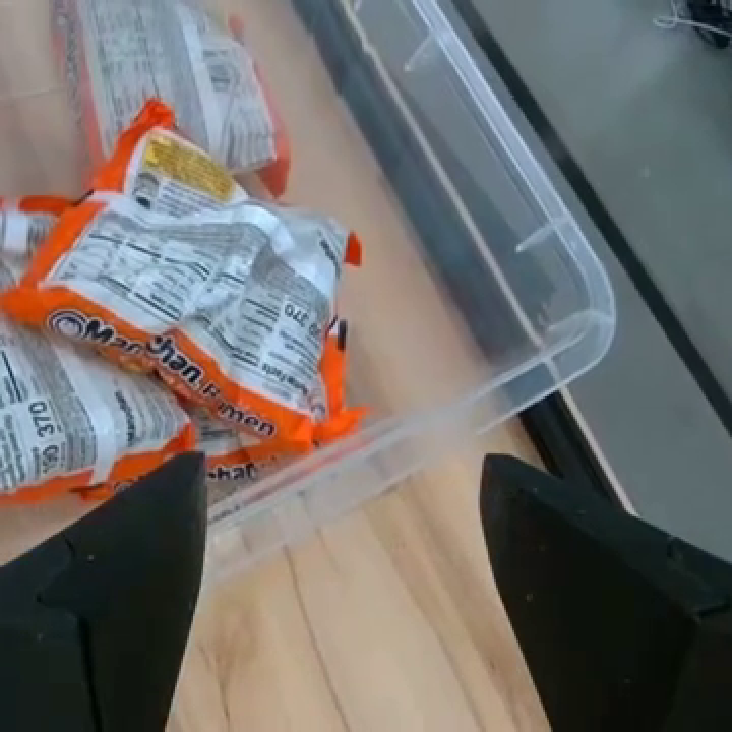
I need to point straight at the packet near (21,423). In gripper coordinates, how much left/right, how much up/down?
Left 94 mm, down 36 mm.

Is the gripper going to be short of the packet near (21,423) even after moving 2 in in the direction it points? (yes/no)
Yes.

